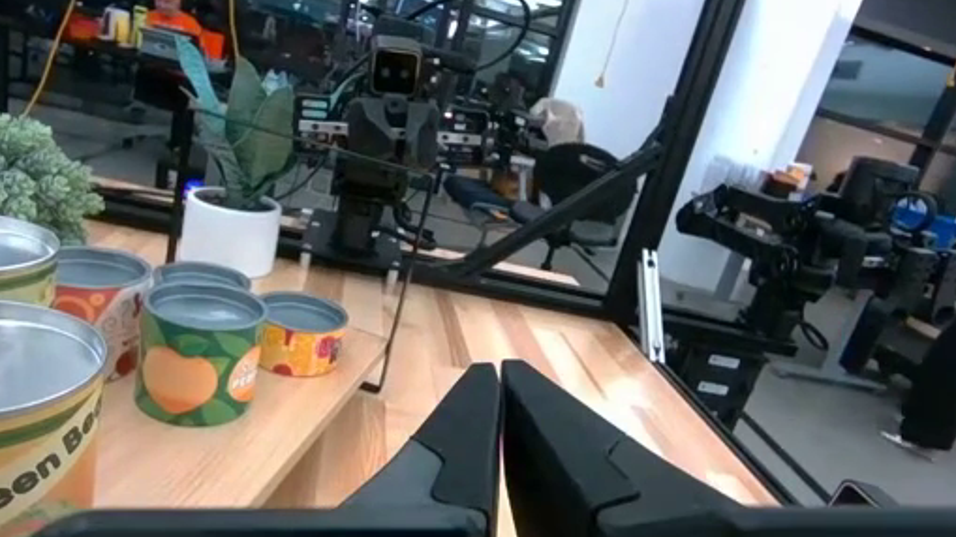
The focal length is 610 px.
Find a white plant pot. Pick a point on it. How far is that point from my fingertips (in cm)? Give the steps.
Where the fingertips would meet: pixel (498, 389), depth ~ 11.0 cm
White plant pot: pixel (230, 237), depth ~ 62.1 cm
Ahead = object depth - fingertip depth = 62.1 - 11.0 = 51.1 cm
Right of the fingertips ~ -22.6 cm
Down from the fingertips ~ -6.6 cm
Distance = sqrt(ahead**2 + right**2 + down**2) = sqrt(51.1**2 + (-22.6)**2 + (-6.6)**2) = 56.3 cm
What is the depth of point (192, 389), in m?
0.310
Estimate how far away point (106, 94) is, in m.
3.700
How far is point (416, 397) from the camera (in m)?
0.494
